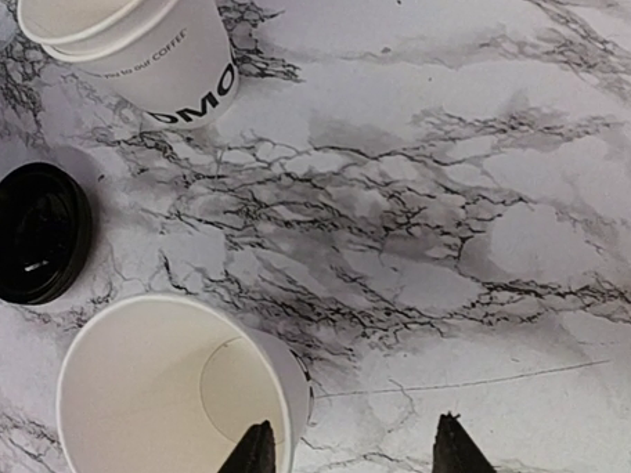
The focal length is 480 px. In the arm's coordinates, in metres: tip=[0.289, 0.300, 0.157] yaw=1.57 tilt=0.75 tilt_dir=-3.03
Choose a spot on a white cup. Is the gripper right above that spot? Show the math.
White cup: at (163, 383)
Where the gripper would land: (381, 384)
Gap right in the picture: about -0.098 m
Gap up in the picture: about 0.000 m
Picture right, in the arm's axes = (cos(yaw), sin(yaw)) = (cos(1.57), sin(1.57)) = (0.001, 1.000)
Picture up, in the arm's axes = (-sin(yaw), cos(yaw)) = (-1.000, 0.001)
Move = gap right * picture right + gap up * picture up = -0.098 * (0.001, 1.000) + 0.000 * (-1.000, 0.001) = (0.000, -0.098) m
Target = tip + move = (0.289, 0.300) + (0.000, -0.098) = (0.289, 0.202) m
Distance to move = sqrt(0.000^2 + (-0.098)^2) = 0.098 m
Lined up (within 0.02 m)? 0.098 >= 0.02, so no
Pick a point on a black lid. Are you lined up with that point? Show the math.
Black lid: at (35, 249)
Where the gripper would land: (381, 384)
Gap right in the picture: about -0.217 m
Gap up in the picture: about 0.071 m
Picture right, in the arm's axes = (cos(yaw), sin(yaw)) = (cos(1.57), sin(1.57)) = (0.001, 1.000)
Picture up, in the arm's axes = (-sin(yaw), cos(yaw)) = (-1.000, 0.001)
Move = gap right * picture right + gap up * picture up = -0.217 * (0.001, 1.000) + 0.071 * (-1.000, 0.001) = (-0.071, -0.217) m
Target = tip + move = (0.289, 0.300) + (-0.071, -0.217) = (0.218, 0.083) m
Distance to move = sqrt((-0.071)^2 + (-0.217)^2) = 0.228 m
Lined up (within 0.02 m)? 0.228 >= 0.02, so no
